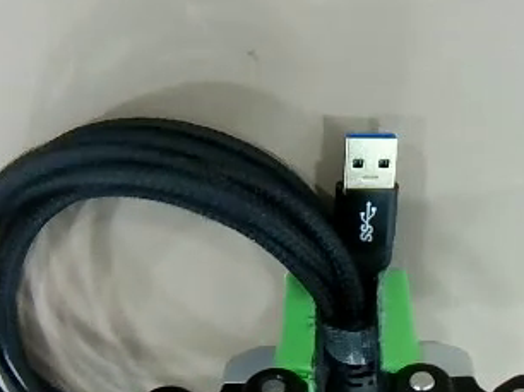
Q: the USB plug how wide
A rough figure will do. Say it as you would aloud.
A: fourteen millimetres
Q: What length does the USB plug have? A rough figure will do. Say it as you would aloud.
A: thirty-four millimetres
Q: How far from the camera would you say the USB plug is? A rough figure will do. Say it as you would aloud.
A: one hundred forty-five millimetres
